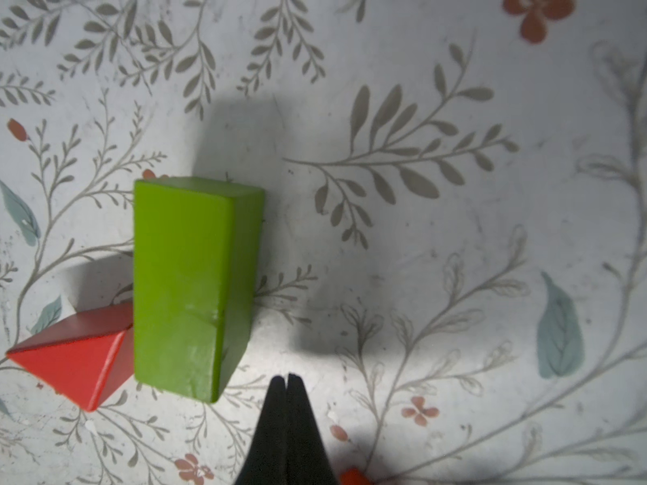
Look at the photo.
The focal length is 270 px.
viewer distance to pixel (x=379, y=207) ... 9.4 centimeters
measured distance pixel (x=406, y=142) to pixel (x=514, y=306) ... 6.2 centimeters
pixel (x=323, y=84) distance from pixel (x=26, y=260) ... 14.8 centimeters
pixel (x=406, y=142) or pixel (x=6, y=389) nearer camera ... pixel (x=406, y=142)
